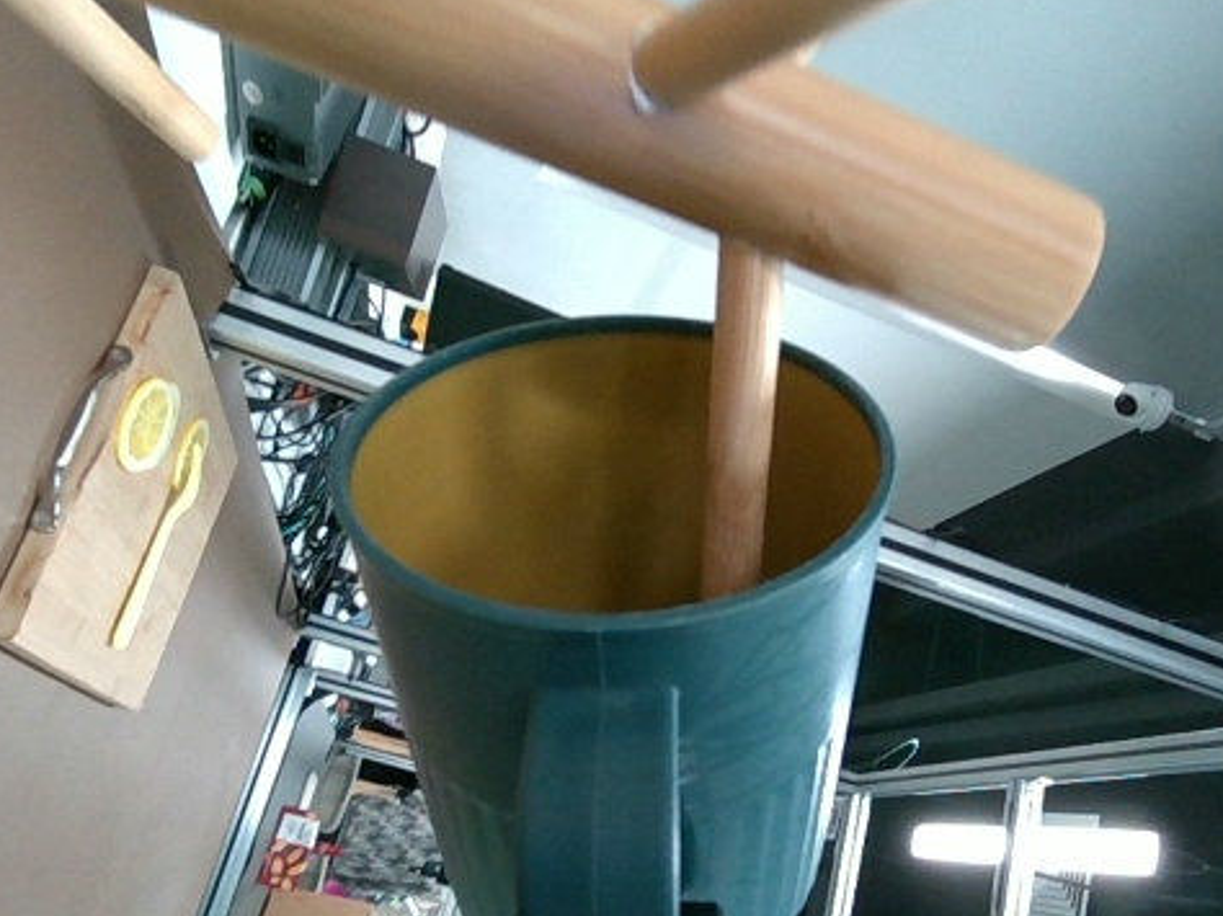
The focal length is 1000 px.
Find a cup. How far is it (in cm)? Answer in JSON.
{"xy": [625, 736], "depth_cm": 11.5}
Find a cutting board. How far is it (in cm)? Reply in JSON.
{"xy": [58, 605], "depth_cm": 58.5}
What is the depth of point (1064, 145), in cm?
249.5
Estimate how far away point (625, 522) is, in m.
0.187
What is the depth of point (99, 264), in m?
0.529
